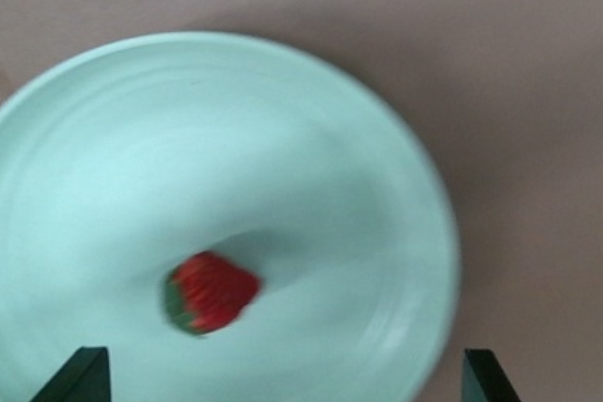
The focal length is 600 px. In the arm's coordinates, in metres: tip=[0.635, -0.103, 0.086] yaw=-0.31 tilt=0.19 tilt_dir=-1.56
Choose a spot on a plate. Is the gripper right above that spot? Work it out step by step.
Plate: at (59, 161)
Where the gripper would land: (287, 230)
Offset right in the picture: about -0.088 m
Offset up in the picture: about 0.035 m
Picture right, in the arm's axes = (cos(yaw), sin(yaw)) = (cos(-0.31), sin(-0.31)) = (0.952, -0.305)
Picture up, in the arm's axes = (-sin(yaw), cos(yaw)) = (0.305, 0.952)
Move = offset right * picture right + offset up * picture up = -0.088 * (0.952, -0.305) + 0.035 * (0.305, 0.952) = (-0.073, 0.060) m
Goal = tip + move = (0.635, -0.103) + (-0.073, 0.060) = (0.562, -0.043) m
Length of the move = sqrt((-0.073)^2 + 0.060^2) = 0.094 m
Lined up (within 0.02 m)? 0.094 >= 0.02, so no
